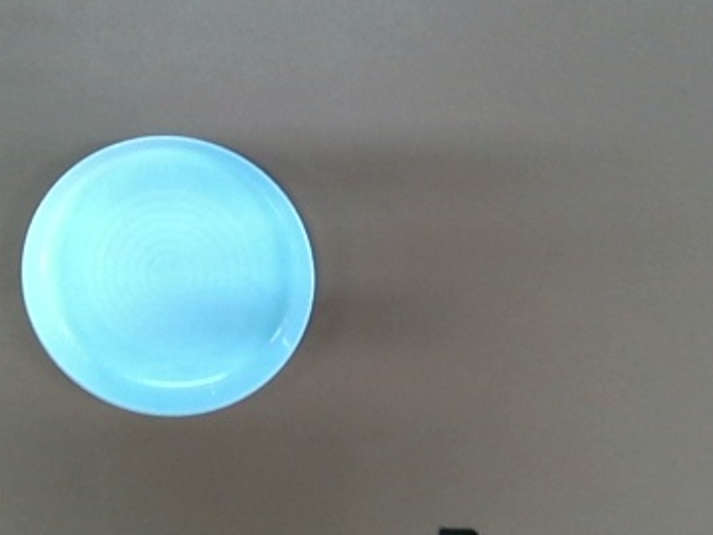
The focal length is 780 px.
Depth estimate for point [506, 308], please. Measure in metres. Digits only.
0.536
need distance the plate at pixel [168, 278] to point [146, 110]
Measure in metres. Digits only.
0.109
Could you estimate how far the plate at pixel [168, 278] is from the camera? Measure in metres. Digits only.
0.500
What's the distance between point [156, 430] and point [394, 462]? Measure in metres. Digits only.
0.171
